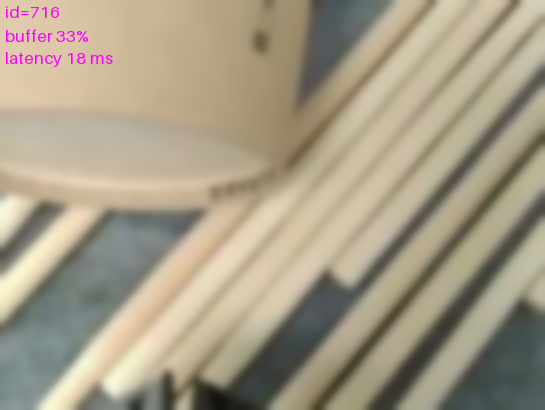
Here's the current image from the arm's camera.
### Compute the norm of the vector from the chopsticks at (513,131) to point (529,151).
Approximately 0.005 m.

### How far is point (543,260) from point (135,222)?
Approximately 0.068 m.

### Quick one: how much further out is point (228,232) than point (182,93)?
Approximately 0.046 m.

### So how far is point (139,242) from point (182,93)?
Approximately 0.051 m.

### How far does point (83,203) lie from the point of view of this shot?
Approximately 0.145 m.

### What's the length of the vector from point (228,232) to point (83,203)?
Approximately 0.024 m.

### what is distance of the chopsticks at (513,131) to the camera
Approximately 0.160 m.

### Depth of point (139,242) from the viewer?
Approximately 0.152 m.

